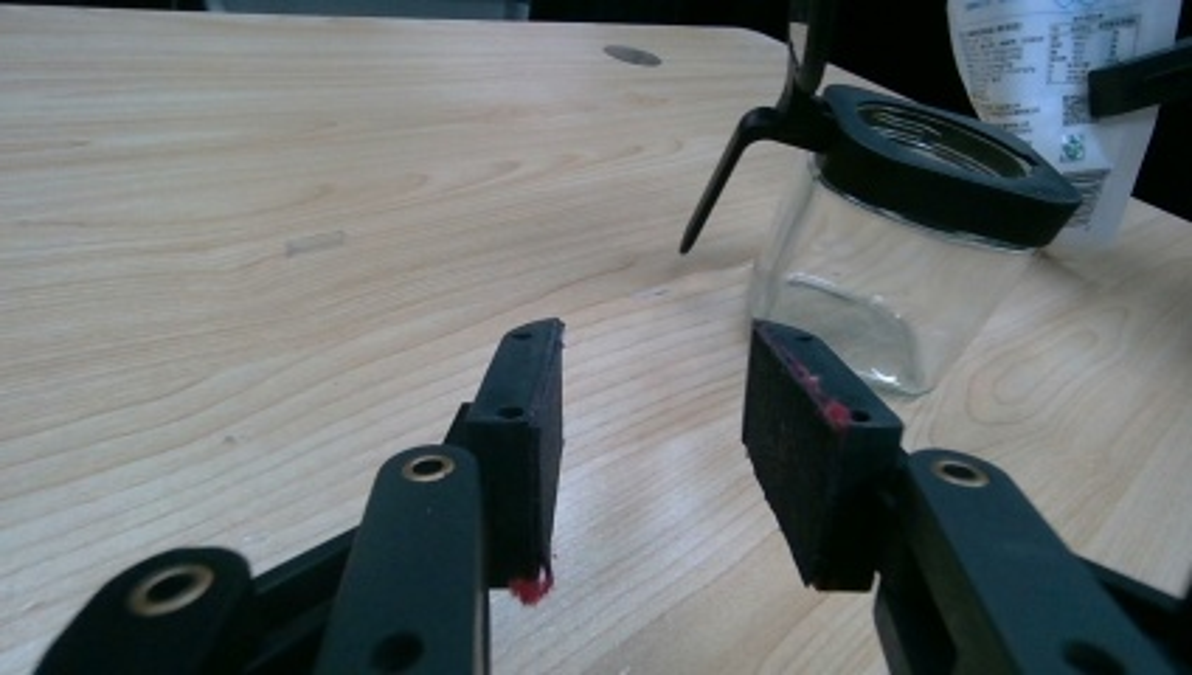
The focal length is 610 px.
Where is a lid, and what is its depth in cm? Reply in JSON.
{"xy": [917, 161], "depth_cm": 17.1}
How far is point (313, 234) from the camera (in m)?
0.227
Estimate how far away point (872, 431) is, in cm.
7.1
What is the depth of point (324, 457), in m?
0.156
